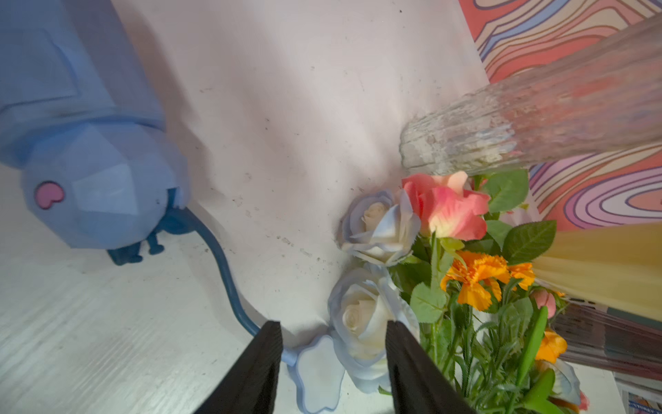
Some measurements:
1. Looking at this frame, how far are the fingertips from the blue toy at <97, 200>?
Estimated at 10 centimeters.
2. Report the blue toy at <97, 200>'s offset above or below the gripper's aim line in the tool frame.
Move the gripper 5 centimeters up.
